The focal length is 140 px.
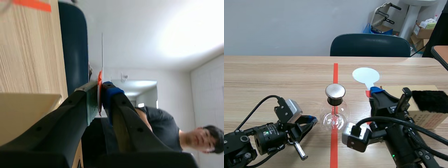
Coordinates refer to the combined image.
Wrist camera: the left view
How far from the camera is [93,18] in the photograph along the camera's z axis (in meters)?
1.38

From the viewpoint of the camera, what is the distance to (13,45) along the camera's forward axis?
246 millimetres

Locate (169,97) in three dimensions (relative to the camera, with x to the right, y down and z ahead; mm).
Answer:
(1114, 282, 2749)

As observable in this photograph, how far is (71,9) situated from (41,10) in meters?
0.19

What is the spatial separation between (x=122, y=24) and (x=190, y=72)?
2.06 m

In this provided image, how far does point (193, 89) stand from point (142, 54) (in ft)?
4.52

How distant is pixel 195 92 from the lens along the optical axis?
104.01 inches

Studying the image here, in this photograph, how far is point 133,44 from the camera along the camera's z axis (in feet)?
6.19

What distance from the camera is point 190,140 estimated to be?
40.09 inches

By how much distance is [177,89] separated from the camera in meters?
2.77

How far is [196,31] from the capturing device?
1.53 meters

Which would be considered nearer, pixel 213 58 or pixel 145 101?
pixel 213 58

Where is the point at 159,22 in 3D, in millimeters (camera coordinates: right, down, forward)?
(469, -630, 1398)

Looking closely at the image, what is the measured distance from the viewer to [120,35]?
168.7 cm

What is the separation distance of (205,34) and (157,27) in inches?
23.63

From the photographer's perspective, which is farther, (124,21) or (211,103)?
(211,103)

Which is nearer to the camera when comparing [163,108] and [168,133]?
[168,133]
